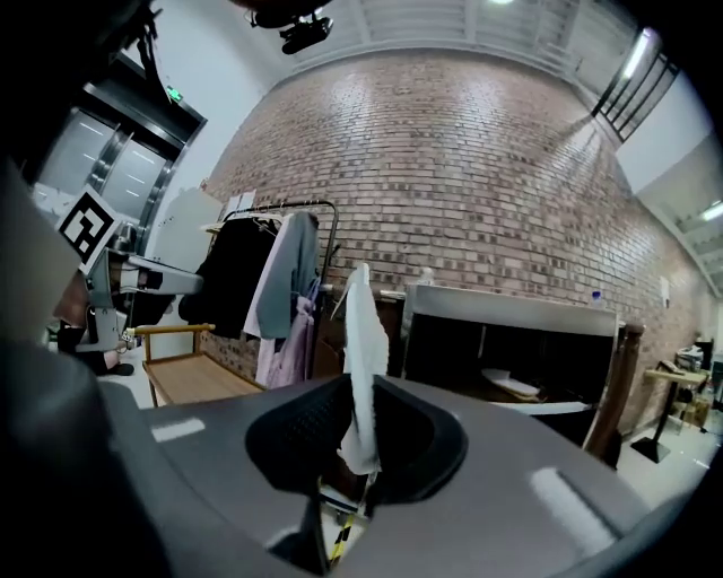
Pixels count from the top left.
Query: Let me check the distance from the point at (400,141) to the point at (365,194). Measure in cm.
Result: 55.7 centimeters
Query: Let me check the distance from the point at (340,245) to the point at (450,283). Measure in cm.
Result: 67.6 centimeters
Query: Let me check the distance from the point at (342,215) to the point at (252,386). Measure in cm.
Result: 104.0 centimeters
